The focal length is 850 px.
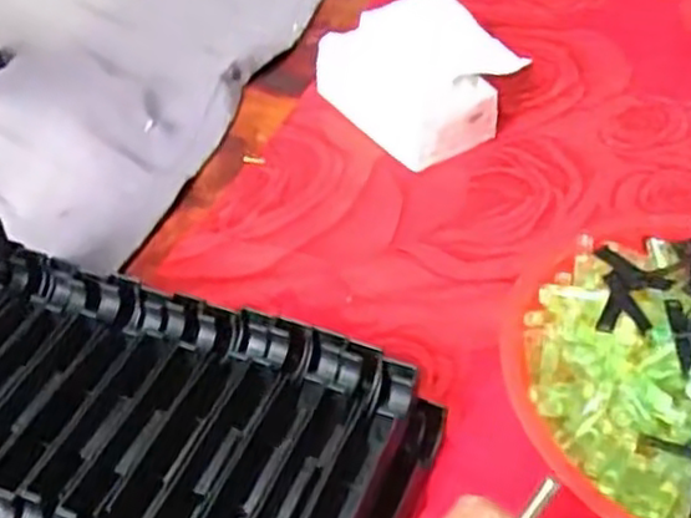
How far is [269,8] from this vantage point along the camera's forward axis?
1005 millimetres

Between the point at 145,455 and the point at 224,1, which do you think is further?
the point at 224,1

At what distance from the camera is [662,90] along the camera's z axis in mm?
809

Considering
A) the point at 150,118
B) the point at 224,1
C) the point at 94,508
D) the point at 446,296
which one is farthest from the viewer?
the point at 224,1

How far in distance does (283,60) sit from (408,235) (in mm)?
309

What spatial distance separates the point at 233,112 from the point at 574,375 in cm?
46.0

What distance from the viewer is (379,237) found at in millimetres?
664

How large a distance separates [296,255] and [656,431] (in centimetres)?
29.2

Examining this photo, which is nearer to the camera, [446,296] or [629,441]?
[629,441]

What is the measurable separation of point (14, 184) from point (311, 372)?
384mm

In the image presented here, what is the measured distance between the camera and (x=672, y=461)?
44.1cm

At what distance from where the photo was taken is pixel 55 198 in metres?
0.73

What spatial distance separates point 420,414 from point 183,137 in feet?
1.29

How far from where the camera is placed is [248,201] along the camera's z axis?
70.9cm

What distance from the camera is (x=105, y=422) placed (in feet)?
1.58

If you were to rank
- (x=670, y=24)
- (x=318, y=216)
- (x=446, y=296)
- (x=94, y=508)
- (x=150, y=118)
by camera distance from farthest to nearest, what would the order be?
(x=670, y=24) > (x=150, y=118) > (x=318, y=216) > (x=446, y=296) > (x=94, y=508)

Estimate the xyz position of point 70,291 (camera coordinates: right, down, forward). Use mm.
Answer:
(-183, 22, 558)

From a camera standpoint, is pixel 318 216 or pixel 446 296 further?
pixel 318 216

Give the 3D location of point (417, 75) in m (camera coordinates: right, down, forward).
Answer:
(0.063, -0.161, 0.741)

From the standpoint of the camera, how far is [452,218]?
67.7 cm

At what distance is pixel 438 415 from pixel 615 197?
275mm

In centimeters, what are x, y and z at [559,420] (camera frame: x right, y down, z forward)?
(11.6, 8.7, 46.4)

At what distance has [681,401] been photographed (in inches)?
18.32
